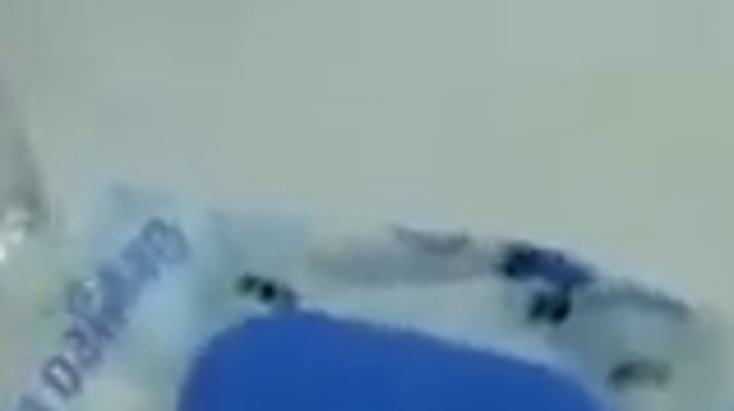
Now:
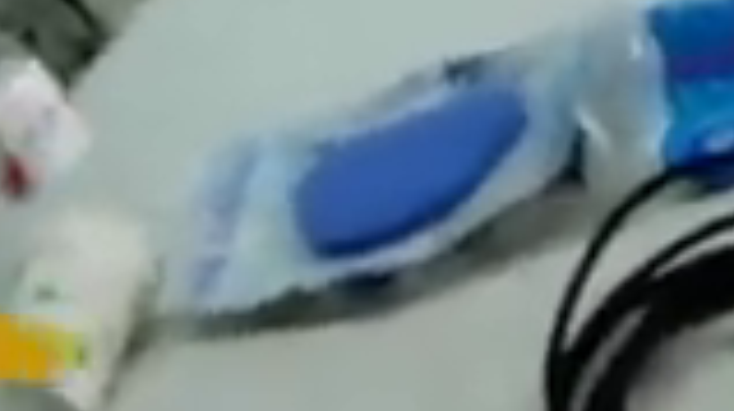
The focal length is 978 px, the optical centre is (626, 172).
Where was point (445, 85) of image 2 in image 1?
[487, 289]
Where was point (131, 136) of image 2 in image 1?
[89, 25]
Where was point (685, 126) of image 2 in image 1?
out of view
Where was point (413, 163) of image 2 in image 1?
out of view
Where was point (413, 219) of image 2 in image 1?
out of view
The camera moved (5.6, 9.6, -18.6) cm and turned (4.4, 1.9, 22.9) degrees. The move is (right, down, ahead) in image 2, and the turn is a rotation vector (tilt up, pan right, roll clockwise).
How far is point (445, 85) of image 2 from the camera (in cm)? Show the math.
Same point in image 1: (487, 289)
Lens distortion: small
With the camera's turn undone = (487, 289) rotated by (-4.4, -1.9, -22.9) degrees = (525, 417)
Disparity in y = 417 - 85 = 332 px
Pixels from centre = 417 - 172 = 245 px
Depth = (focal length × move down - pixels from centre × move ahead) / disparity = (978 × 9.6 - 245 × (-18.6)) / 332 = (9388.8 - (-4557)) / 332 = 13945.8 / 332 = 42.0 cm
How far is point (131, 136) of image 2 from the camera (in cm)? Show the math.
Same point in image 1: (89, 25)
Lens distortion: too large to triangulate
Depth ≈ 61.0 cm
